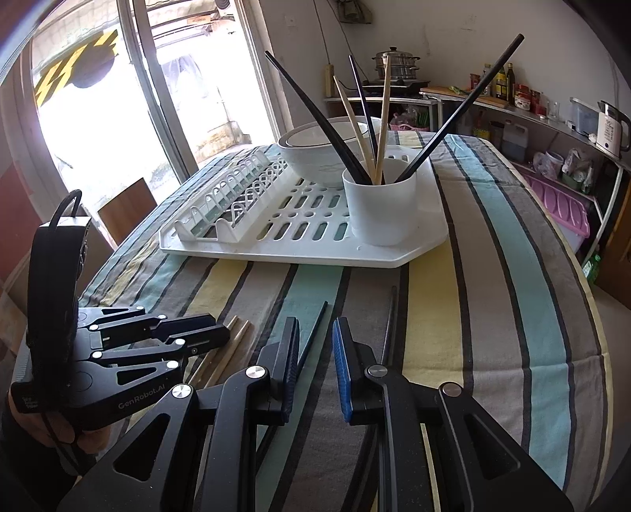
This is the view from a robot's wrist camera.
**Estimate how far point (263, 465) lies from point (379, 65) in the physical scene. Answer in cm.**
About 163.5 centimetres

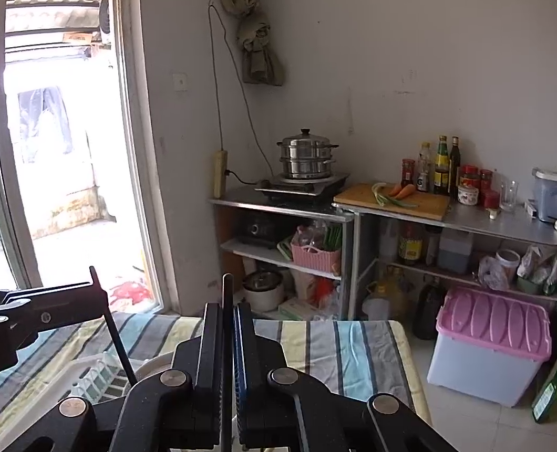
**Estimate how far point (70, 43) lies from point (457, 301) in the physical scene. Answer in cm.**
About 358.8 centimetres

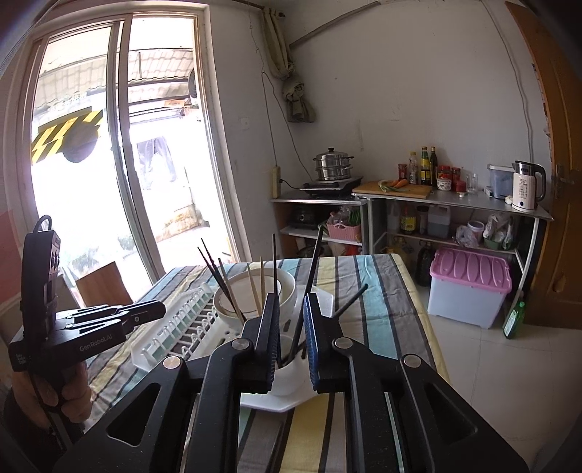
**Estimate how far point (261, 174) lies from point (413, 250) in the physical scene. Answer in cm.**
About 122.9 centimetres

